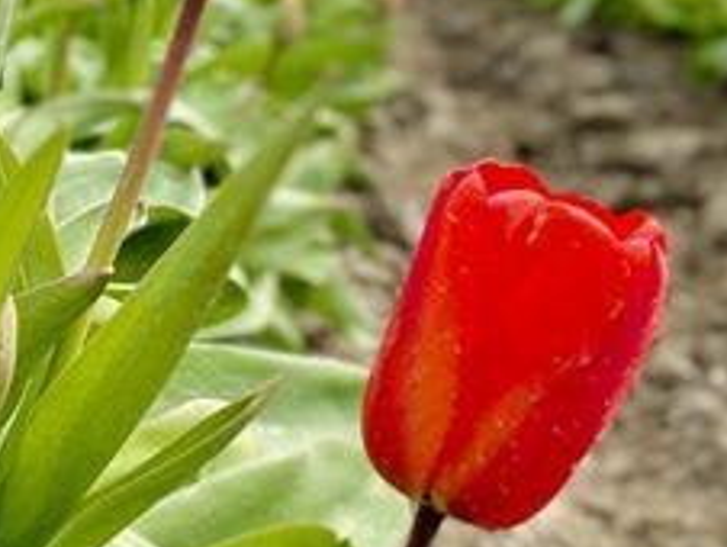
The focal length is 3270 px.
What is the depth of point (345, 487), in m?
0.938
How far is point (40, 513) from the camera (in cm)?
66.5
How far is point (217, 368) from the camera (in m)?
0.931
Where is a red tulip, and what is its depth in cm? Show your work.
Location: (509, 342)
Endpoints: (435, 506), (577, 197)
Apparent size = √((577 - 435)² + (506 - 197)²) = 340 px
Actual size ≈ 6.4 cm
Depth = focal length · actual size / apparent size = 3270 · 6.4 / 340 = 61.6 cm
